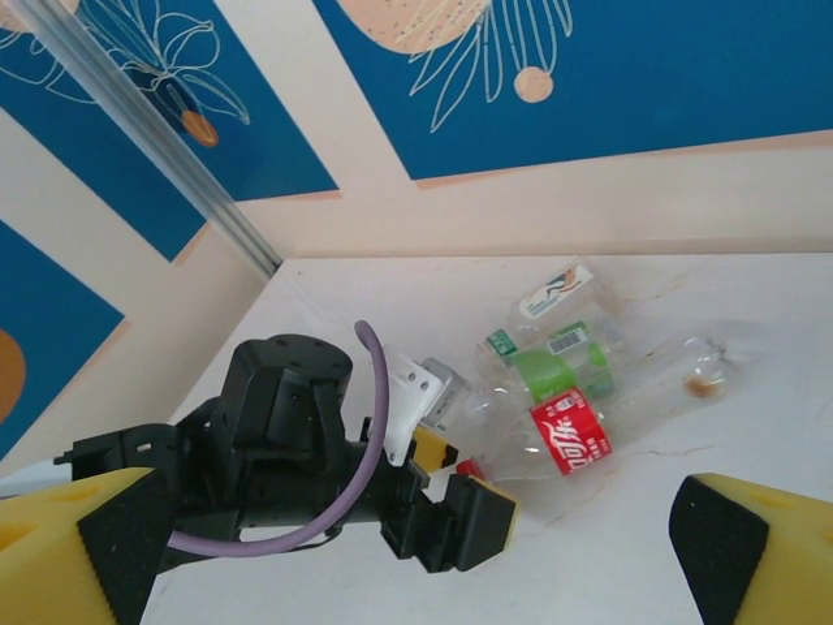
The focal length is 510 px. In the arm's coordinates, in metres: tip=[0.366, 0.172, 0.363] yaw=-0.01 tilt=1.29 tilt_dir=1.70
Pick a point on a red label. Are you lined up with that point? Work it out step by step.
Red label: at (568, 423)
Spot straight below the gripper: below the image
Error right in the image: about -0.003 m
Error up in the image: about 0.186 m
Image right, in the arm's axes = (cos(yaw), sin(yaw)) = (cos(-0.01), sin(-0.01)) = (1.000, -0.010)
Image up, in the arm's axes = (-sin(yaw), cos(yaw)) = (0.010, 1.000)
Move = error right * image right + error up * image up = -0.003 * (1.000, -0.010) + 0.186 * (0.010, 1.000) = (-0.001, 0.186) m
New position = tip + move = (0.366, 0.172) + (-0.001, 0.186) = (0.365, 0.358) m
Distance to move = sqrt((-0.001)^2 + 0.186^2) = 0.186 m
Lined up (within 0.02 m)? 0.186 >= 0.02, so no
